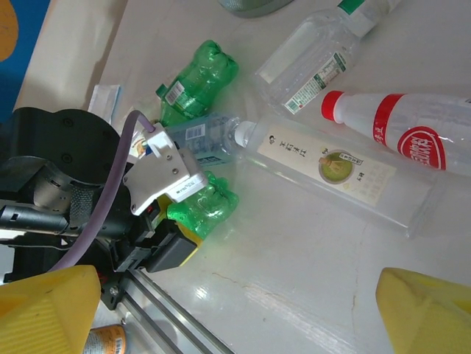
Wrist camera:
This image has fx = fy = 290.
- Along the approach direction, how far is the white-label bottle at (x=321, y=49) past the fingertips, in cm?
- 24.2 cm.
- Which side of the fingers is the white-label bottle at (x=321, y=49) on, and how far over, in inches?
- Right by 3.2 in.
